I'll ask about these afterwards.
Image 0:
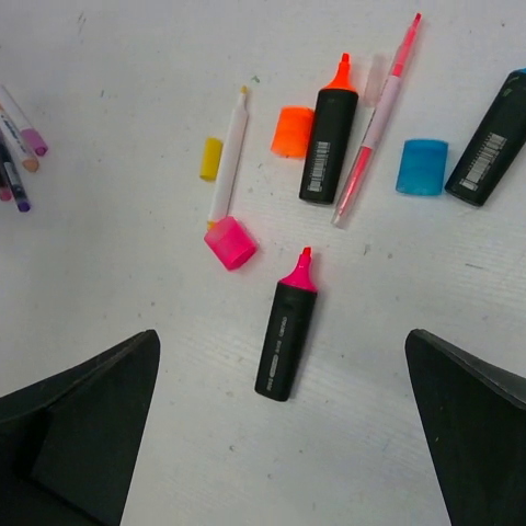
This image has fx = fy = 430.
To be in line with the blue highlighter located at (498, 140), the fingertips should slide 11.8 centimetres right.
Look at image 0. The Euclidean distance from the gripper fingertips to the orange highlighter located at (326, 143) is 16.3 centimetres.
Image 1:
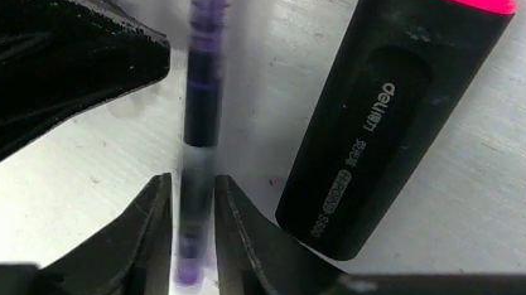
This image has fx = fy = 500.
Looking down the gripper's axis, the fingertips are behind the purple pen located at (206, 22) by 1.4 centimetres.
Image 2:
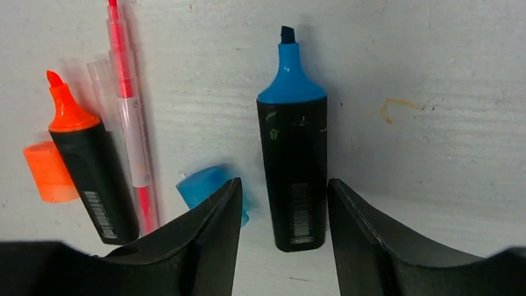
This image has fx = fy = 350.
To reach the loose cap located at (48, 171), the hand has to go left.
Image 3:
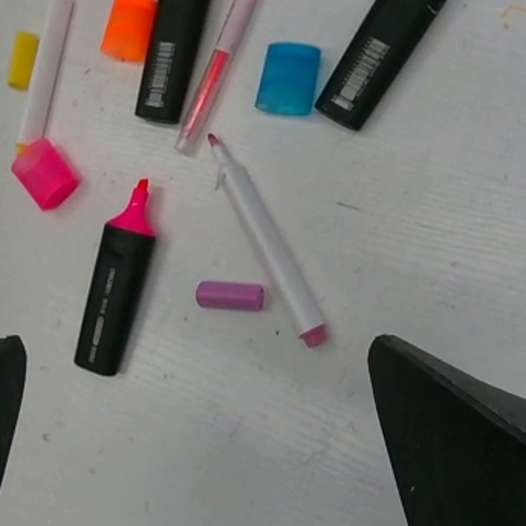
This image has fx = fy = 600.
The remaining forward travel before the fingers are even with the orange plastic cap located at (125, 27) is 20.4 centimetres.
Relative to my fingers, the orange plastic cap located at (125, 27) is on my left.
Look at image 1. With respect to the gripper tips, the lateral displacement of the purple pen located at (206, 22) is 0.4 centimetres right.
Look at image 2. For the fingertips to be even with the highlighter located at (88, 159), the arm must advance 1.4 centimetres.
